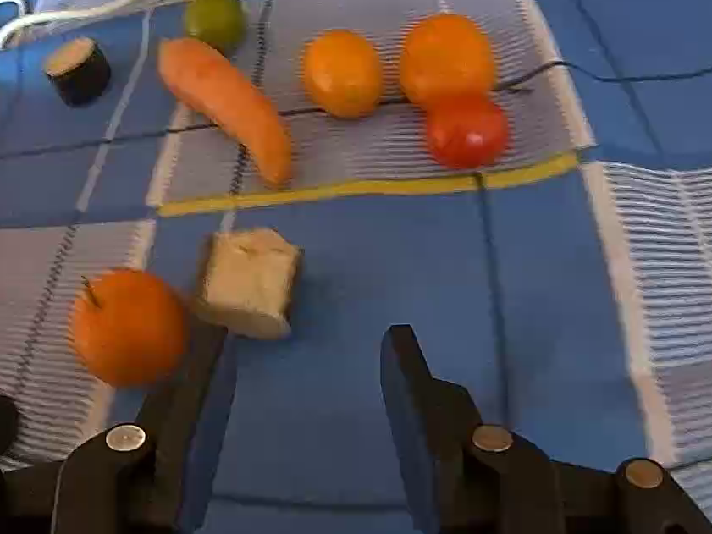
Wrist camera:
Give your best guess for how wide the orange at x=344, y=76 is.
=> 3.2 cm
what is distance of the orange at x=344, y=76 to the camera
=> 19.8 cm
